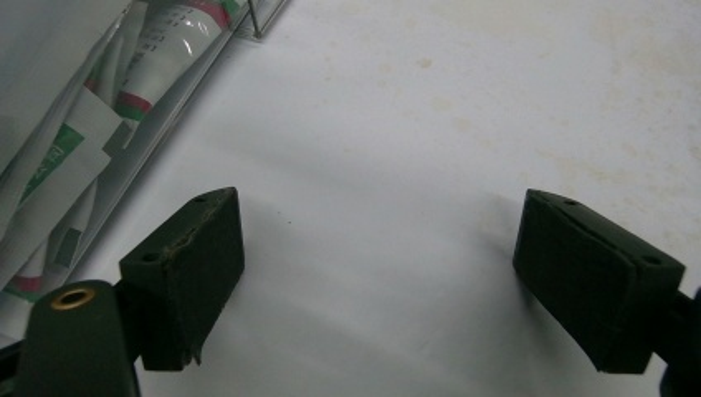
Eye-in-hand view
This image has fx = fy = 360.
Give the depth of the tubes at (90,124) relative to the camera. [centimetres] About 8.8 cm.
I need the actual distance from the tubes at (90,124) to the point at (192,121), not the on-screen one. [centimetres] About 3.9 cm.
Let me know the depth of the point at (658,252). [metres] About 0.063 m.
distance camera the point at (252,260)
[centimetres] About 10.3 cm.
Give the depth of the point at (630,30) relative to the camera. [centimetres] About 15.0 cm.
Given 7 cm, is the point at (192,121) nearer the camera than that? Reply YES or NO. NO.
